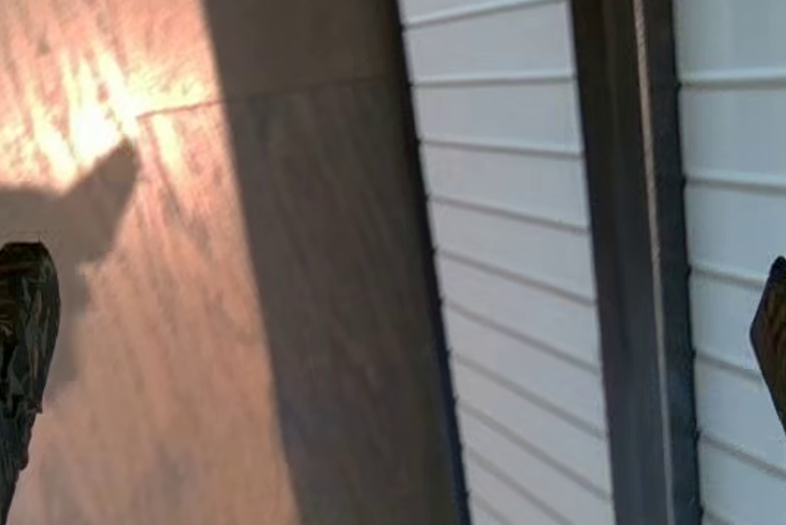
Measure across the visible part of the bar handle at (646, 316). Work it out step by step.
True size ≈ 2.2 cm
Endpoints: (599, 320), (689, 313)
Size in the image = √((689 − 599)² + (320 − 313)²) = 90 px
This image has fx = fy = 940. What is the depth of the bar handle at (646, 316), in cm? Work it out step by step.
Distance from the camera = focal length × true size / size in the image = 940 × 2.2 / 90 = 23.0 cm
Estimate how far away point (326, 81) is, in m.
0.46
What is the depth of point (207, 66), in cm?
43.8
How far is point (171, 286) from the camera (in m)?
0.46
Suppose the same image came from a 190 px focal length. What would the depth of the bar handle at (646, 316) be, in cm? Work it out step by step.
Distance from the camera = focal length × true size / size in the image = 190 × 2.2 / 90 = 4.6 cm
